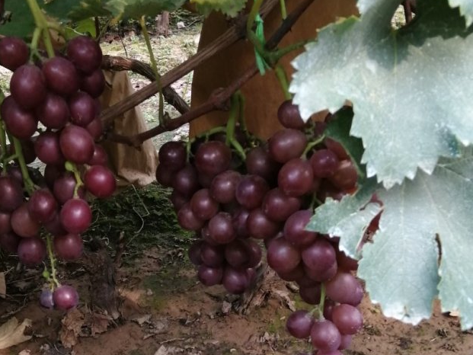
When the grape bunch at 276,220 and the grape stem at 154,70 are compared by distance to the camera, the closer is the grape bunch.
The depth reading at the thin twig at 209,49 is 0.680 m.
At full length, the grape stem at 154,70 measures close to 0.082 m.
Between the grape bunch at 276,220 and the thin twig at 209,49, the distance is 0.159 m.
